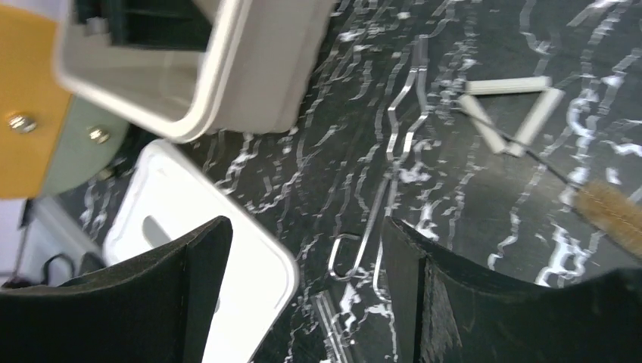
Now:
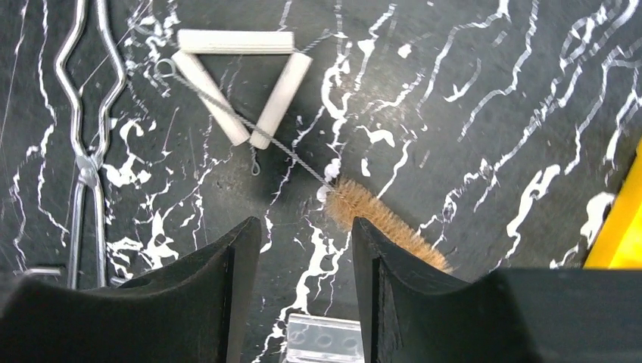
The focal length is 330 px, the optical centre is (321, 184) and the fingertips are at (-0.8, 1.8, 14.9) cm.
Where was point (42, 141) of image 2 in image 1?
[368, 153]
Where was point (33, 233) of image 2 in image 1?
[348, 211]
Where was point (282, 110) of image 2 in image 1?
[537, 127]
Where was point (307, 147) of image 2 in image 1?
[554, 158]
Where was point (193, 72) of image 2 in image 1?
[472, 106]
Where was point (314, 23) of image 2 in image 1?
[562, 69]
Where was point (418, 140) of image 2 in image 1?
out of view
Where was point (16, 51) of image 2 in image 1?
[368, 105]
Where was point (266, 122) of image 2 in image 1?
[522, 135]
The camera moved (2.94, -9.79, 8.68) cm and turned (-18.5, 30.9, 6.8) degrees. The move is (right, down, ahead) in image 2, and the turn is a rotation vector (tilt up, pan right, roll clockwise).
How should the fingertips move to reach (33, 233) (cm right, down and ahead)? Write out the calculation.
Same point in image 1: (348, 211)
Lens distortion: small
Without the rotation = (348, 211) rotated by (18.5, -30.9, -6.8) degrees = (152, 105)
Disparity in y = 105 - 233 = -128 px
Pixels from centre = 105 - 184 = -79 px
Depth = (focal length * move down - pixels from centre * move ahead) / disparity = (330 * (-9.79) - (-79) * 8.68) / (-128) = (-3230.7 - (-685.72)) / (-128) = -2544.98 / (-128) = 19.9 cm
Right of the camera ~ -17.7 cm
Down from the camera ~ 3.0 cm
From the fingertips = (right, down, depth) - fingertips = (-17.7, 3.0, 19.9) - (-0.8, 1.8, 14.9) = (-16.9, 1.2, 5.0) cm
Between the fingers? no
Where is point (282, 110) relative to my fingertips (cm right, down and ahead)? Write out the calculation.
Same point in image 1: (537, 127)
Lens distortion: small
Without the rotation = (537, 127) rotated by (18.5, -30.9, -6.8) degrees = (331, 11)
Disparity in y = 11 - 110 = -99 px
Pixels from centre = 11 - 184 = -173 px
Depth = (focal length * move down - pixels from centre * move ahead) / disparity = (330 * (-9.79) - (-173) * 8.68) / (-99) = (-3230.7 - (-1501.64)) / (-99) = -1729.06 / (-99) = 17.5 cm
Right of the camera = (x - centre x) * depth / focal length = (282 - 321) * 17.5 / 330 = -2.1 cm
Down from the camera = (y - centre y) * depth / focal length = (110 - 184) * 17.5 / 330 = -3.9 cm
From the fingertips = (right, down, depth) - fingertips = (-2.1, -3.9, 17.5) - (-0.8, 1.8, 14.9) = (-1.3, -5.7, 2.6) cm
Between the fingers? no
